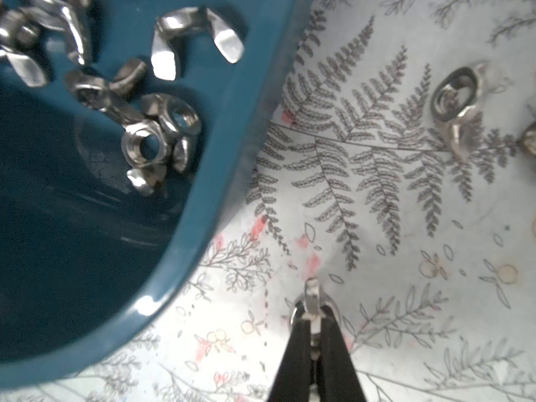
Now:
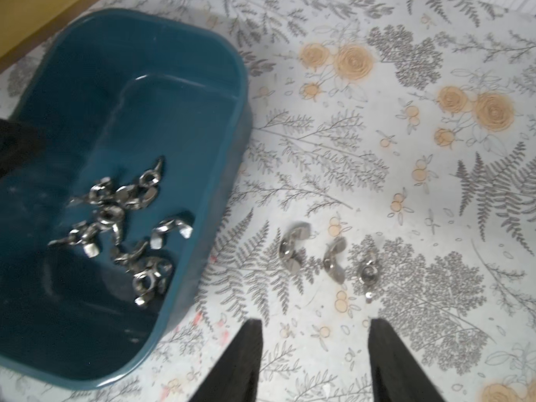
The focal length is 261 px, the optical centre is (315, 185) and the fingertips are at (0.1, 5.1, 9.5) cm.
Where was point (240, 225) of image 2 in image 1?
[345, 52]
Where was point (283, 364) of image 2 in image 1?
[423, 322]
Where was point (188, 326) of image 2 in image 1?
[240, 241]
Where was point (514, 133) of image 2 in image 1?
out of view
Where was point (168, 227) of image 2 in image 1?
[188, 19]
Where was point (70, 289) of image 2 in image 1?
out of view
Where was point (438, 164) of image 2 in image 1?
out of view
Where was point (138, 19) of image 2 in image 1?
out of view
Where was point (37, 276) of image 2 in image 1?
out of view
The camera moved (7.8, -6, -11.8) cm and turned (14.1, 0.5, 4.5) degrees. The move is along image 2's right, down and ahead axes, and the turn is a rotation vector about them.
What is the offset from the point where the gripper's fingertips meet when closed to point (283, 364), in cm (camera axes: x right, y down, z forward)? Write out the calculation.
In image 1: (423, 322)
Lens distortion: small
Corrected for the turn = (423, 322) rotated by (-14.1, -0.5, -4.5) degrees = (455, 406)
Parallax in x = 455 - 283 = 172 px
Pixels from centre = 455 - 315 = 140 px
Depth = (focal length * move right - pixels from centre * move ahead) / parallax = (261 * 7.8 - 140 * (-11.8)) / 172 = (2035.8 - (-1652)) / 172 = 3687.8 / 172 = 21.4 cm
Right of the camera ≈ -2.6 cm
Down from the camera ≈ 13.6 cm
From the fingertips = (right, down, depth) - fingertips = (-2.6, 13.6, 21.4) - (0.1, 5.1, 9.5) = (-2.7, 8.5, 11.9) cm
If I closed now, would that point be between the fingertips? no
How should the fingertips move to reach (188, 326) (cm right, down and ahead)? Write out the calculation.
In image 1: (240, 241)
Lens distortion: small
Corrected for the turn = (240, 241) rotated by (-14.1, -0.5, -4.5) degrees = (238, 320)
Parallax in x = 238 - 188 = 50 px
Pixels from centre = 238 - 315 = -77 px
Depth = (focal length * move right - pixels from centre * move ahead) / parallax = (261 * 7.8 - (-77) * (-11.8)) / 50 = (2035.8 - 908.6) / 50 = 1127.2 / 50 = 22.5 cm
Right of the camera ≈ -11.0 cm
Down from the camera ≈ 11.3 cm
From the fingertips = (right, down, depth) - fingertips = (-11.0, 11.3, 22.5) - (0.1, 5.1, 9.5) = (-11.1, 6.2, 13.0) cm
If I closed now, would that point be between the fingertips? no
